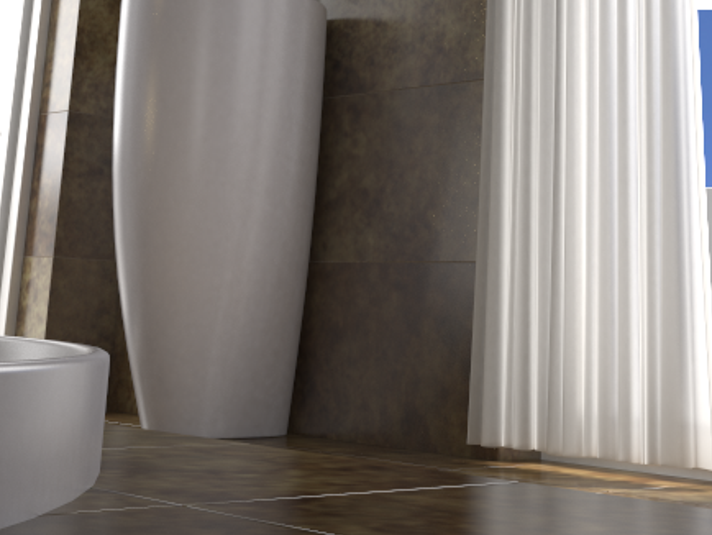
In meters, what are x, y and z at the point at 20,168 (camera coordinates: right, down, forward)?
(-0.86, -0.25, 3.69)

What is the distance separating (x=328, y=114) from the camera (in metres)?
3.19

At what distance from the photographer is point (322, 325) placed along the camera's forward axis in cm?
317

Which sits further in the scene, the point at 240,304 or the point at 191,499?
the point at 240,304

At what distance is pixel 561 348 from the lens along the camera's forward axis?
264cm

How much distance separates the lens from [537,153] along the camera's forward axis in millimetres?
2718

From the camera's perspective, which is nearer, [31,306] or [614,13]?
[614,13]

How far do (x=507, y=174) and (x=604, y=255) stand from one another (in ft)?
0.95

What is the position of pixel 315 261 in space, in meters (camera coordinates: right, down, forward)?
(-0.09, -0.02, 3.20)

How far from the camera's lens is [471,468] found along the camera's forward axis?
8.70ft

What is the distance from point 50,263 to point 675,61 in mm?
1757

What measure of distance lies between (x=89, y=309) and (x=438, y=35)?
4.05ft

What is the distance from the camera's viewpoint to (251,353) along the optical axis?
3015mm

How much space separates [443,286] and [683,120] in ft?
2.13

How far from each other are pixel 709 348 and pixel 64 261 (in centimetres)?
176

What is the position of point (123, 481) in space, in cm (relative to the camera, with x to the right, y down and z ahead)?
(-16, 15, 109)

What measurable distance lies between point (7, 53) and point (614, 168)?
1874 millimetres

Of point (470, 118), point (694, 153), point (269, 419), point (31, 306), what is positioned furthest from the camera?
point (31, 306)

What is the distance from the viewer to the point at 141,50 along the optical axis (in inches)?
117

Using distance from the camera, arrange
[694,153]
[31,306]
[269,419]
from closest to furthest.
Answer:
[694,153] → [269,419] → [31,306]

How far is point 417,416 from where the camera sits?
2.95m

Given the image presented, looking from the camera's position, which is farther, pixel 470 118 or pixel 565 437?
pixel 470 118

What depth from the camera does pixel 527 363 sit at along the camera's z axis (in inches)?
106
